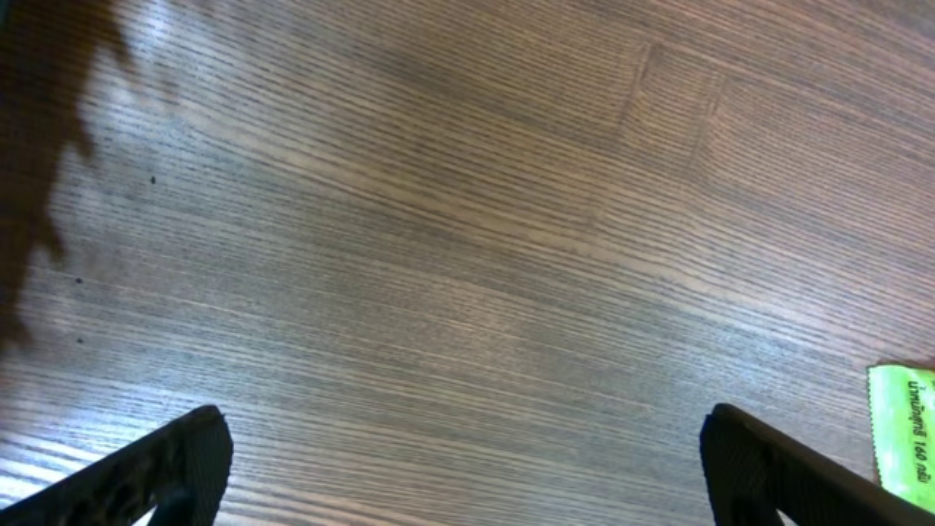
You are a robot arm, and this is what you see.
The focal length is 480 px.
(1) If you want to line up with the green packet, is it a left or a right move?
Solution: right
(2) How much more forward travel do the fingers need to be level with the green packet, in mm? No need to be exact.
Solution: 106
